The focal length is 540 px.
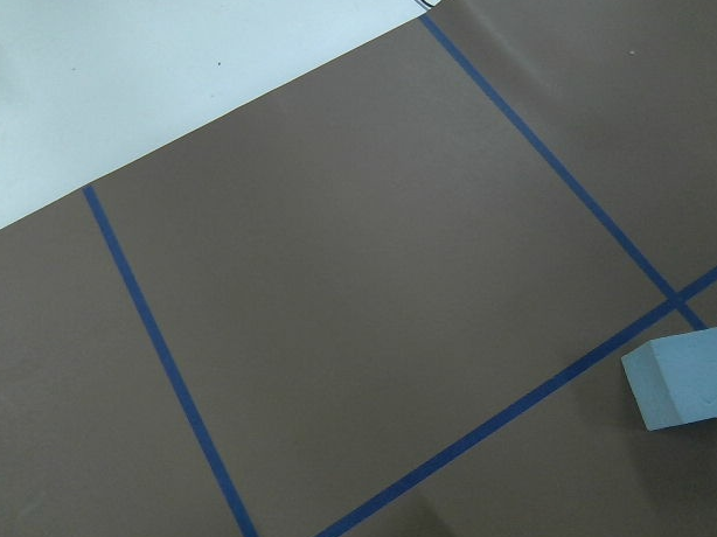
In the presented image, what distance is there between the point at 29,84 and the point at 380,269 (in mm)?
536

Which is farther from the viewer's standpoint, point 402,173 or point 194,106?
point 194,106

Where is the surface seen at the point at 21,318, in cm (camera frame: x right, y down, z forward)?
(-30.3, 4.5, 48.7)

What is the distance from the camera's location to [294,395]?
45.1 centimetres

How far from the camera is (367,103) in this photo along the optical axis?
1.837 feet

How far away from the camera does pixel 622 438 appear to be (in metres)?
0.428

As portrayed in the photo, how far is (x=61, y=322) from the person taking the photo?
48.4 cm

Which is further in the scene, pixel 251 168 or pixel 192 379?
pixel 251 168

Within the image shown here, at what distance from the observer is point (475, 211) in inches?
19.99

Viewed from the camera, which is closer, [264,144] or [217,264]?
[217,264]

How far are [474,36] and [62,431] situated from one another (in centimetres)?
55.2

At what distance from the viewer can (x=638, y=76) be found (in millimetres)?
558

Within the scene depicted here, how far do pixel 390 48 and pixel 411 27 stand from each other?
0.037 m

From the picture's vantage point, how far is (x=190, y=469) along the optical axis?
1.418 ft

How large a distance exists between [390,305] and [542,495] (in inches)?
7.58

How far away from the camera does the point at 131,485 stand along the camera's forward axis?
1.409 ft

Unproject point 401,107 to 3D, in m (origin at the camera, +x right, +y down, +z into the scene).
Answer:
(0.044, -0.164, 0.556)

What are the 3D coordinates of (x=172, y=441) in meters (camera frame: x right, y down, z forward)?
(-0.152, 0.142, 0.441)

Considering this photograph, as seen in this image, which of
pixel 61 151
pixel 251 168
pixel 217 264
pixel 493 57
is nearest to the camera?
pixel 217 264

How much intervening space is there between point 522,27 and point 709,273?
0.317m

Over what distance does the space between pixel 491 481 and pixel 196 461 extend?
234mm

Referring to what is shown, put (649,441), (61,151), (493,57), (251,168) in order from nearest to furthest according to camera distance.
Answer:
(649,441), (251,168), (493,57), (61,151)

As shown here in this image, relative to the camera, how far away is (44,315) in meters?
0.487
